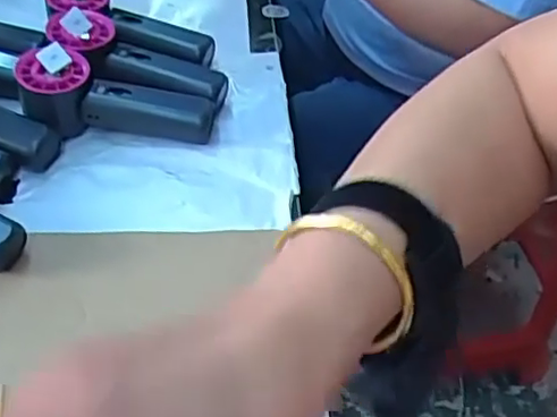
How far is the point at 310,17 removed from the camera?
103.7 cm

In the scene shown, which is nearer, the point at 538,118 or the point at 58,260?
the point at 538,118

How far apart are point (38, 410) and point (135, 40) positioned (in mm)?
445

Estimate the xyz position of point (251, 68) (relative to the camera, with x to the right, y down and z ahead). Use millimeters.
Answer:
(-26, -128, 631)

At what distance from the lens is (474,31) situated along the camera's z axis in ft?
2.040

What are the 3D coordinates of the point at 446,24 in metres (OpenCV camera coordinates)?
(0.146, -0.161, 0.623)

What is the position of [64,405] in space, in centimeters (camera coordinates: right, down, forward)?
(-6.7, 6.1, 20.4)

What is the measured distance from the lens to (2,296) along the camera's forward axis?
44.1 cm

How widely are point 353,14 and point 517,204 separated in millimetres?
527

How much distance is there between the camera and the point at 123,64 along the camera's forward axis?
0.564m

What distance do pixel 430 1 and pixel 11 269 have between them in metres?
0.415

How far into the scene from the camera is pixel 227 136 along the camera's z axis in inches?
22.13

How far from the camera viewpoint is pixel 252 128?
0.570 m

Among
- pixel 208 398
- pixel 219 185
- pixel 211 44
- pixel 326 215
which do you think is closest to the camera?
pixel 208 398

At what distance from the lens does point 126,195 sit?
19.86 inches

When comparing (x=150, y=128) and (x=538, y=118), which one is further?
(x=150, y=128)

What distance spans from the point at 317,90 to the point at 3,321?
553mm

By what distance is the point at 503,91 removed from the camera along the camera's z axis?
1.093 feet

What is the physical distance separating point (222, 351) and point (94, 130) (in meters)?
0.360

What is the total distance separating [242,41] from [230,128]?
12.7cm

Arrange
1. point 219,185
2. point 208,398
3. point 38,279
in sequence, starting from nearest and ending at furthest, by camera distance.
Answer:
point 208,398 → point 38,279 → point 219,185

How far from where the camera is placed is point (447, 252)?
0.958ft
